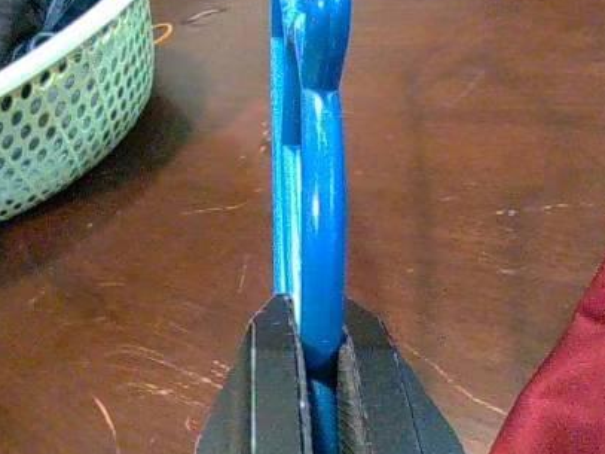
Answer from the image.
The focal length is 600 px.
camera-nearest of pixel (189, 232) and pixel (180, 155) = pixel (189, 232)
range to the blue bar (millimetres) = 87
depth of pixel (327, 357) (millimetres) = 87
